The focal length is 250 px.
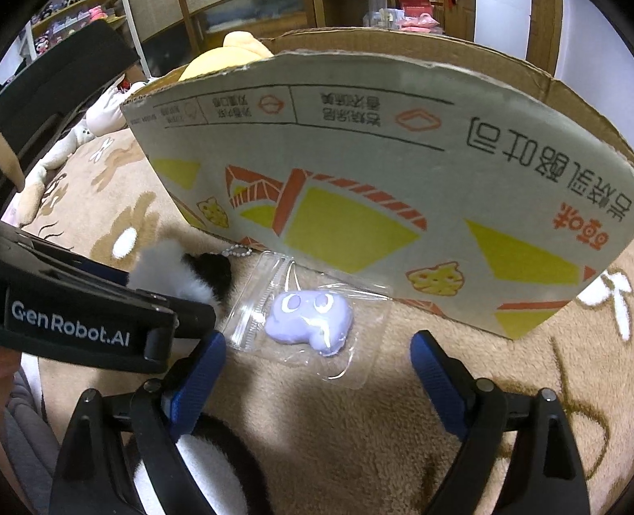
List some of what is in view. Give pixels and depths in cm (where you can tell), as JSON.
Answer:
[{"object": "yellow plush", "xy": [221, 53]}, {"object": "printed cardboard box", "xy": [361, 176], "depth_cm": 7.4}, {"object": "small purple soft toy", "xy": [307, 320], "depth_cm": 11.3}]

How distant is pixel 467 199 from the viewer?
0.06 metres

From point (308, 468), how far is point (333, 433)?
0.02 m

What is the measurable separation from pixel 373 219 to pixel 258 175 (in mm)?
48

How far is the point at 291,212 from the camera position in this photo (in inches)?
4.18

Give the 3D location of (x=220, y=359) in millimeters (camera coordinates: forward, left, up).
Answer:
(100, 43, -45)

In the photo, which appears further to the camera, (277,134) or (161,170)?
(161,170)

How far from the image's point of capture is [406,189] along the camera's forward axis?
0.228 ft

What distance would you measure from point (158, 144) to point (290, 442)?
16.3 centimetres

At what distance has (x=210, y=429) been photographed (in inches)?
3.88

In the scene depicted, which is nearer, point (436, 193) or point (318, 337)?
point (436, 193)

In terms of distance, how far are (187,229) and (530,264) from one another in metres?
0.21

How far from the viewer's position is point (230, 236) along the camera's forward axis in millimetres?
156

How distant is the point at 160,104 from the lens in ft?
0.26

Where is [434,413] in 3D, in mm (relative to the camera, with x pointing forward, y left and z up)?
(92, -54, -72)

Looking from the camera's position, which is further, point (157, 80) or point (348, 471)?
point (157, 80)

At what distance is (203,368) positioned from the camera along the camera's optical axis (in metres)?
0.08

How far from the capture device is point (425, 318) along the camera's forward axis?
0.12m
